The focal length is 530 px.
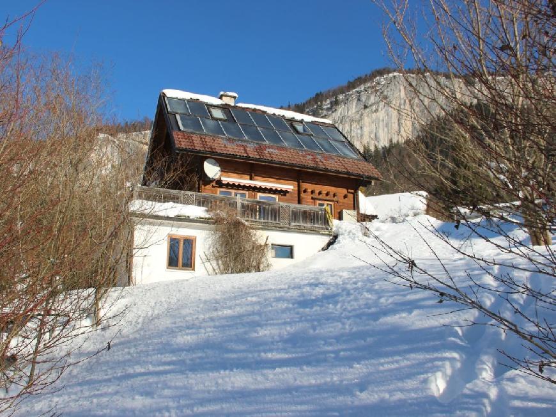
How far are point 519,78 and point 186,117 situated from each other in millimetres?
19395

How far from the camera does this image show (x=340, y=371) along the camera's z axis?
7.04m

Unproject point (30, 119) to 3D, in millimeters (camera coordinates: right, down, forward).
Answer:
(-3134, -1120, 6754)

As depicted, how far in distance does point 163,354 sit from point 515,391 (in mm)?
5299

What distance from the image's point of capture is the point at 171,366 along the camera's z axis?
8.20m

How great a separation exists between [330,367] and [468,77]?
4.32 metres

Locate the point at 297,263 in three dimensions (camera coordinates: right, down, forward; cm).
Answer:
(66, 188, 1816)

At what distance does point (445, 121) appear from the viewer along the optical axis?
645cm

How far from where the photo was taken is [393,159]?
654cm

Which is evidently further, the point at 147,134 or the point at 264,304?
the point at 147,134

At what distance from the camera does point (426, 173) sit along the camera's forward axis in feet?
22.0

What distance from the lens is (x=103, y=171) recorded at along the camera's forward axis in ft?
48.8

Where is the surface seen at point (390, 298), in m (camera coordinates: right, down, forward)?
(1.92, 1.55, 9.15)

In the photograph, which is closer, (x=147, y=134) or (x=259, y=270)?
(x=259, y=270)

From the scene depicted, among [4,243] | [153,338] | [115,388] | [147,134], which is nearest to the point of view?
[4,243]

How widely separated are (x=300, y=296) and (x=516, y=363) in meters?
4.40

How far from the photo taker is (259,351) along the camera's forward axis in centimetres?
809

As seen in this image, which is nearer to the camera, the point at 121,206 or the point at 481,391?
the point at 481,391

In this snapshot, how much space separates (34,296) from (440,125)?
4632mm

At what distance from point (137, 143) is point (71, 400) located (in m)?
25.7

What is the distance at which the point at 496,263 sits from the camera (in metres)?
4.12

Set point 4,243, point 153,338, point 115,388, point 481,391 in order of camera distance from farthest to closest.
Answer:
point 153,338, point 115,388, point 481,391, point 4,243

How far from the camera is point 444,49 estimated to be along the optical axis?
4.27 metres
